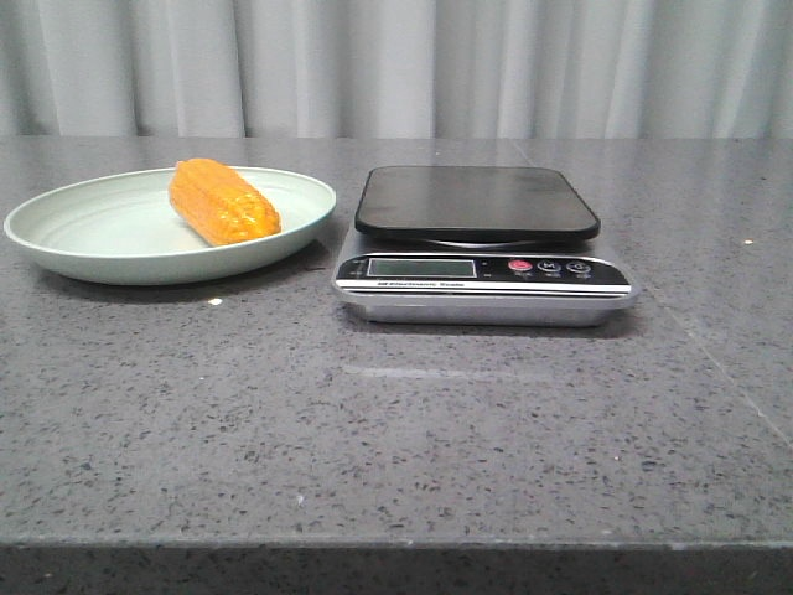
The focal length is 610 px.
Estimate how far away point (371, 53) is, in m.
0.785
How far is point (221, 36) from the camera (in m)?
0.722
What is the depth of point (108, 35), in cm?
73.0
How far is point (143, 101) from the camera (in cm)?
80.0
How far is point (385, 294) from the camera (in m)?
0.293
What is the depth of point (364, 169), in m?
0.859
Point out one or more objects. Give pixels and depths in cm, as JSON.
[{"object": "orange corn cob", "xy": [221, 205], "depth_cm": 35.1}, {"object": "white pleated curtain", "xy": [70, 68], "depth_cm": 73.1}, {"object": "black silver kitchen scale", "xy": [468, 243], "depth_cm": 32.4}]
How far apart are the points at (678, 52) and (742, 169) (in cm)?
17.3
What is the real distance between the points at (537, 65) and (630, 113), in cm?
13.0
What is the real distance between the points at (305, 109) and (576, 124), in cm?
35.8
